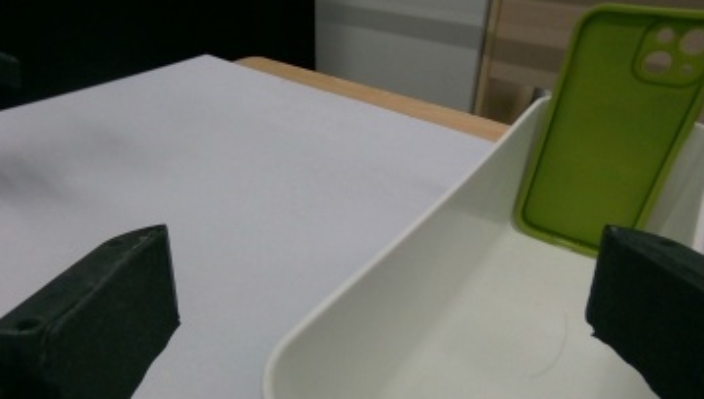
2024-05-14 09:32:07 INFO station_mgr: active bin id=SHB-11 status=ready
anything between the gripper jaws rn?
No, the jaws are open and not holding anything.
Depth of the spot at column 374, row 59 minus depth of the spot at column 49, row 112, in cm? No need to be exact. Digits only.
119
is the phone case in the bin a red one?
No, it's green.
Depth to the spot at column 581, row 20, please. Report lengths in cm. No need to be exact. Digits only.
26
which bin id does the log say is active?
The active bin id in the log is SHB-11.
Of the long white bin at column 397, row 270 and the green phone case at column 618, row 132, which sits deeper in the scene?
green phone case
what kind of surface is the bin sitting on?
It's on a wood-edged table with a smooth white covering on top.
